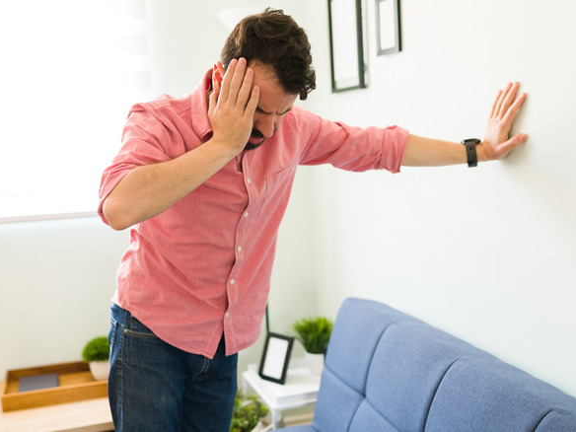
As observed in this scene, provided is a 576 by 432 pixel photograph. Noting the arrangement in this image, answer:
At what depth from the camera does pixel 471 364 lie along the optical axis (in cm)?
147

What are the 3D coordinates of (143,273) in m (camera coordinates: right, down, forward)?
(-0.34, 0.14, 1.50)

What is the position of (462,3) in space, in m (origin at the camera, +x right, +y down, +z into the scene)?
(0.45, -0.56, 1.64)

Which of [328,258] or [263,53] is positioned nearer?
[263,53]

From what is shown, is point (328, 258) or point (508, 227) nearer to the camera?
point (508, 227)

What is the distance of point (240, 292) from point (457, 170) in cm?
68

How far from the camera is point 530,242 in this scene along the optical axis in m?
1.46

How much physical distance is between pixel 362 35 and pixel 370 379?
3.83ft

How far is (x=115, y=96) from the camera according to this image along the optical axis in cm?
266

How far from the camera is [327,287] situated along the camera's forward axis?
280cm

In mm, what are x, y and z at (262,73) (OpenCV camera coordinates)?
(-49, -278, 1231)

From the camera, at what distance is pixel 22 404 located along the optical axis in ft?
7.83

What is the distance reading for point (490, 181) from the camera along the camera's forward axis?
159cm

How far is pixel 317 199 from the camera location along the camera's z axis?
112 inches

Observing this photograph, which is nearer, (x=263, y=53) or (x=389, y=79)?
(x=263, y=53)

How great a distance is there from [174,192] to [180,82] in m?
1.69

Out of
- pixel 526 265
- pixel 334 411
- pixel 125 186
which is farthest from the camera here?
pixel 334 411

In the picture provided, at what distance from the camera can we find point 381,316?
1.96 meters

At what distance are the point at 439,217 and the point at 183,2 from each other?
5.10 feet

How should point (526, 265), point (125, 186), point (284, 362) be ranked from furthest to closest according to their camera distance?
1. point (284, 362)
2. point (526, 265)
3. point (125, 186)

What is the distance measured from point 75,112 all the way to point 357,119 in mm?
1171

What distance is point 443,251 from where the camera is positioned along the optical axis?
182 cm

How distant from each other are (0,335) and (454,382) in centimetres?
196
